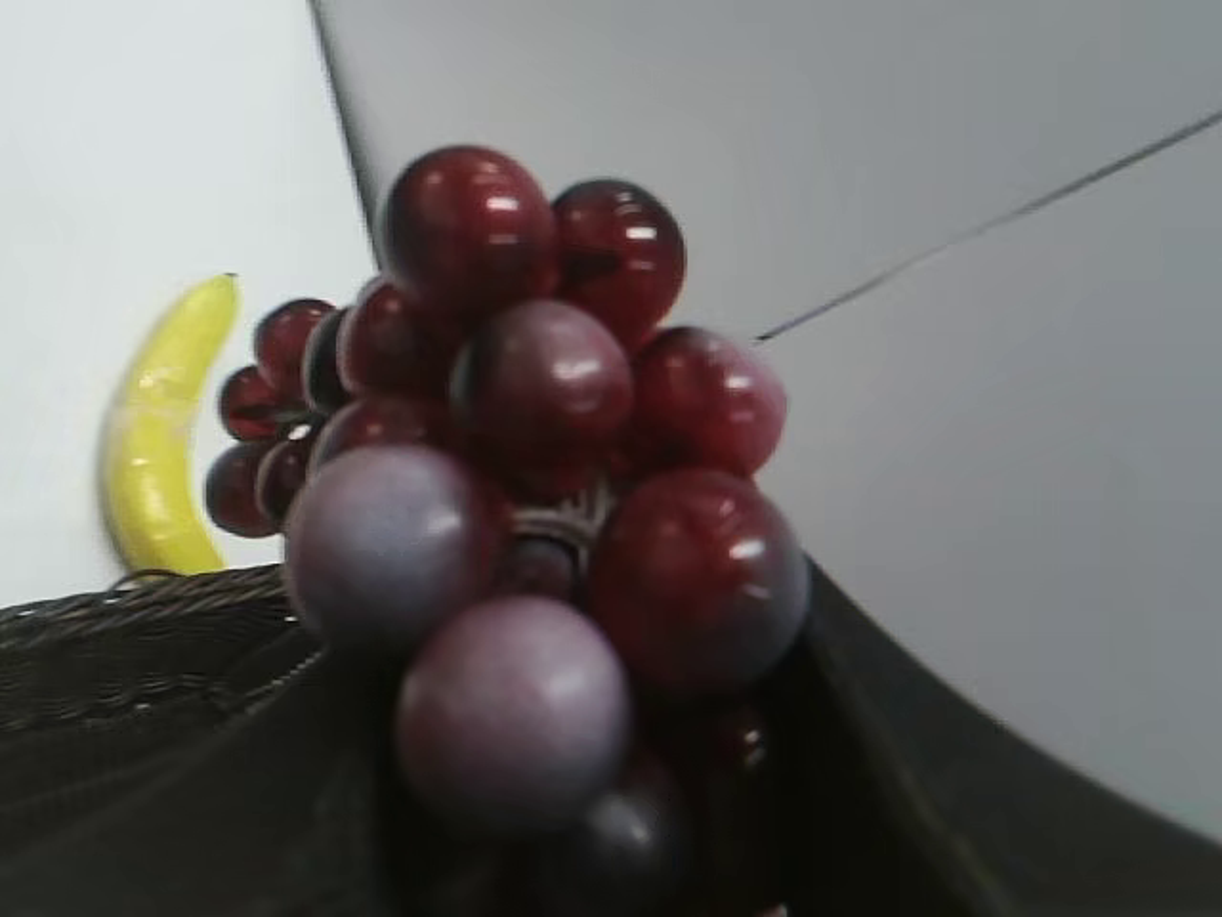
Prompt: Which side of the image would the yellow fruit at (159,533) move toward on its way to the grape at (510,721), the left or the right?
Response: right

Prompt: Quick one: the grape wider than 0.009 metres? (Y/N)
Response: Y

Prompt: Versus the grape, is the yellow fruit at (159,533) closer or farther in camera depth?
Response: farther

